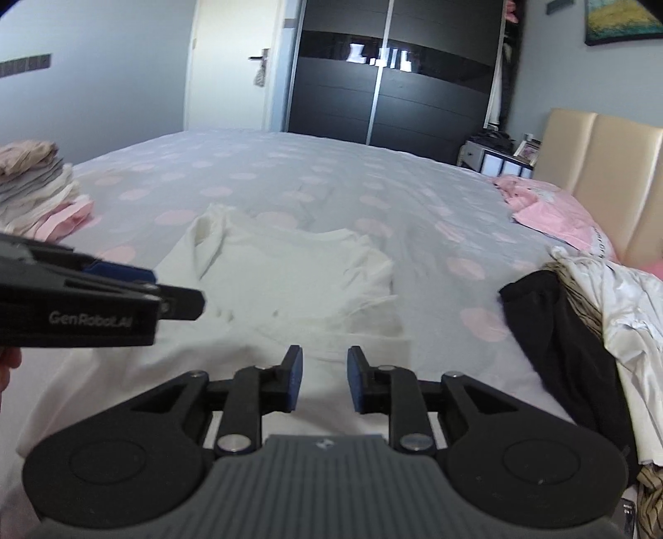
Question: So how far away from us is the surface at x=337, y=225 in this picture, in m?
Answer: 0.543m

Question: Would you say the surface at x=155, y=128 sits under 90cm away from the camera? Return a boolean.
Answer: false

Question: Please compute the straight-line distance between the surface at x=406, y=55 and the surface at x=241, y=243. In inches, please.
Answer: 91.8in

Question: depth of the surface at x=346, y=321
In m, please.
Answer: 0.283m

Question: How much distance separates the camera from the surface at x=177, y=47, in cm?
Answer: 185.9cm

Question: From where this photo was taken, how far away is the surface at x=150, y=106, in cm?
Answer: 190.0cm

